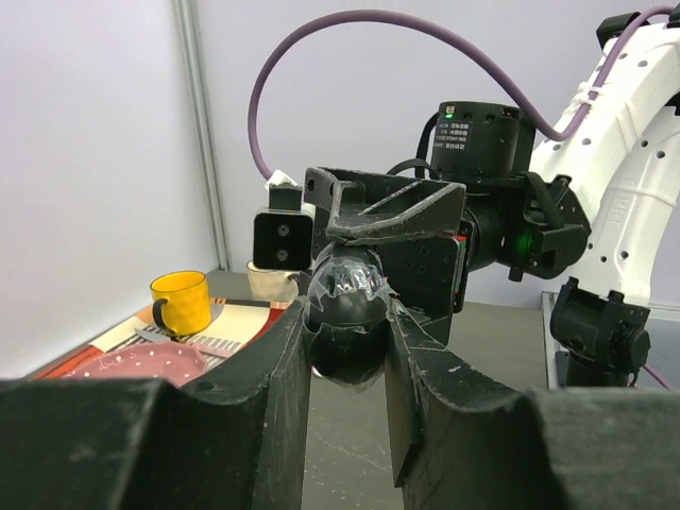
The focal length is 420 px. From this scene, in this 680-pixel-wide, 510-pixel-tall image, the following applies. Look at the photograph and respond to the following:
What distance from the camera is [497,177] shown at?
270 mm

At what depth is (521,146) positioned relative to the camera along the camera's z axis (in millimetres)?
279

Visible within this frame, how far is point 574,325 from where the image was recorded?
17.40 inches

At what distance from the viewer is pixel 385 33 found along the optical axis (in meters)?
0.73

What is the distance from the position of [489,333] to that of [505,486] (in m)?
0.66

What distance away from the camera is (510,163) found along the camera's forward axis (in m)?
0.27

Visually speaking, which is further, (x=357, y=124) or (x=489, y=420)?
(x=357, y=124)

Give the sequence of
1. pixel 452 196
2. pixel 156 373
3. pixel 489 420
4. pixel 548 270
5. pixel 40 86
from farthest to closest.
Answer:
pixel 40 86 → pixel 156 373 → pixel 548 270 → pixel 452 196 → pixel 489 420

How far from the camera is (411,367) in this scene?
87 millimetres

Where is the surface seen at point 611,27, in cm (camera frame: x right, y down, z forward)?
(24.5, -21.0, 37.8)

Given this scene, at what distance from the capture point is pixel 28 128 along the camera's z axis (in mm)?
611

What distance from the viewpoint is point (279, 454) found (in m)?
0.07

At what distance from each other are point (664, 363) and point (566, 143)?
42.1cm

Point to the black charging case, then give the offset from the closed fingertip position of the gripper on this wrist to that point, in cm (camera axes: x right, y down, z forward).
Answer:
(345,303), offset (-0.1, -0.5, -2.6)

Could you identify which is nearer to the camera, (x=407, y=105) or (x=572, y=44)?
(x=572, y=44)

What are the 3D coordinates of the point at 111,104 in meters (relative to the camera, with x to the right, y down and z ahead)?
(-0.417, -0.268, 0.731)

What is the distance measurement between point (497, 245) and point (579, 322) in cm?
21.2
